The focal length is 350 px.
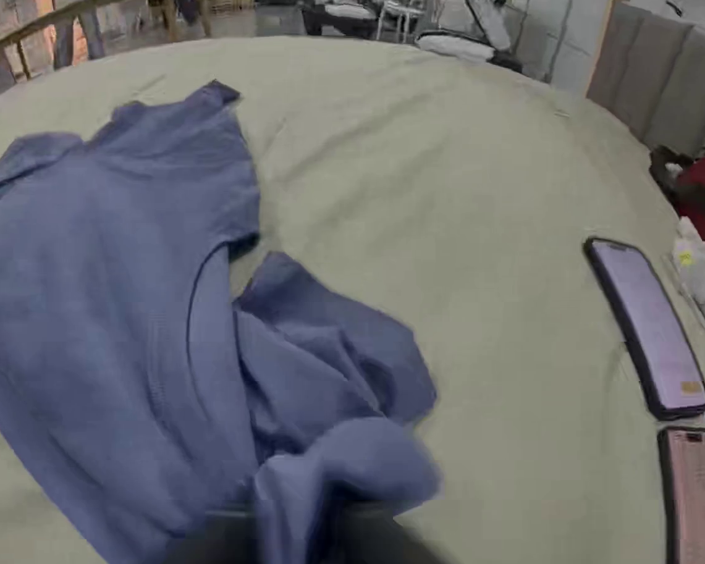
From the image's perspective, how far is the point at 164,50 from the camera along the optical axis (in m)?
0.726

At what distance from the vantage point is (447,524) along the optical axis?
0.389 feet

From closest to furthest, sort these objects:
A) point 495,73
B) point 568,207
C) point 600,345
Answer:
1. point 600,345
2. point 568,207
3. point 495,73

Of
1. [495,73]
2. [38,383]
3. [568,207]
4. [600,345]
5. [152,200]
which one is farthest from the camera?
[495,73]

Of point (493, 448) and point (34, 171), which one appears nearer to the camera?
point (493, 448)

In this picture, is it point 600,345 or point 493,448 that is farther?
point 600,345

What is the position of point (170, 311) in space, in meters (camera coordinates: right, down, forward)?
(-0.093, 0.013, 0.163)

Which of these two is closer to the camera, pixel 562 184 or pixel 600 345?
pixel 600 345

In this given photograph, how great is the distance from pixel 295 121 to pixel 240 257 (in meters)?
0.208

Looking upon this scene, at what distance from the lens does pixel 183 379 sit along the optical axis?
122mm

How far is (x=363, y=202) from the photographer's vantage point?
252 mm

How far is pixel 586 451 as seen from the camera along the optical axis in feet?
0.481

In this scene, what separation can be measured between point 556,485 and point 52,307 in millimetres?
294

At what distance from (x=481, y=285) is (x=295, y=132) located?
22.6cm

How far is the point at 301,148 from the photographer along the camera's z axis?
300 mm

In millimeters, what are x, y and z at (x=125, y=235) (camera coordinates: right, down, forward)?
(-148, -37, 199)

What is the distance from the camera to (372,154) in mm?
304

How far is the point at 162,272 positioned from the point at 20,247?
0.457 ft

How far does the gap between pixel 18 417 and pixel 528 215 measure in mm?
380

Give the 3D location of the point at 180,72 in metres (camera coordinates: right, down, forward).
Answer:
(-0.283, -0.385, 0.506)

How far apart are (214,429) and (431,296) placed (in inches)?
5.33

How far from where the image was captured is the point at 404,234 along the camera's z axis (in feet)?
0.765

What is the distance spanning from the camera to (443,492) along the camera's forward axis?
12.9 cm
